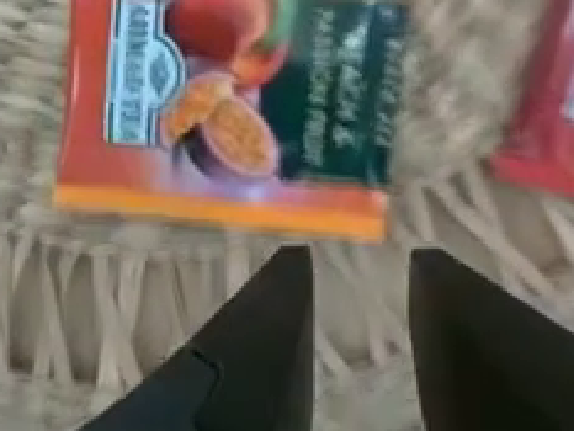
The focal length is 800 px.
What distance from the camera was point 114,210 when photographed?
0.620 feet

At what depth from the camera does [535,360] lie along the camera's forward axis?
7.4 cm

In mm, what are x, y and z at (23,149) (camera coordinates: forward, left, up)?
(190, 63, 16)

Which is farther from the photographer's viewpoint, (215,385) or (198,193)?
(198,193)

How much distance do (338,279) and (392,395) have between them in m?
0.03

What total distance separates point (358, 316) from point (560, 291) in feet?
0.15

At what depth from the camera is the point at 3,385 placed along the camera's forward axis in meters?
0.19

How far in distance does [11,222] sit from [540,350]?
0.14m

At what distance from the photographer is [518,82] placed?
18.1 centimetres

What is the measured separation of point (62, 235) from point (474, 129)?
0.10 m

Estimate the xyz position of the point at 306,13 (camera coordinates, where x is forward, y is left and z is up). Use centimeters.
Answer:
(18.0, -0.5, 4.6)

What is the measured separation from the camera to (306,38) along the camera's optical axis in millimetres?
181

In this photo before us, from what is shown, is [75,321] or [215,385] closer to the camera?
[215,385]

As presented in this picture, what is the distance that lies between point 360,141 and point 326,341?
0.155ft

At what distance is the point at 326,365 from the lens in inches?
7.54

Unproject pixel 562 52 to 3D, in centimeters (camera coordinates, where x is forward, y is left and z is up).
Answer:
(17.9, -6.2, 3.7)

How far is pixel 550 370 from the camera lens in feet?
0.24

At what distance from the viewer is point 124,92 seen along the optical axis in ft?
0.61

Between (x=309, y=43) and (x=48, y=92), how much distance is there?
63mm

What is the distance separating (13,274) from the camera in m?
0.19
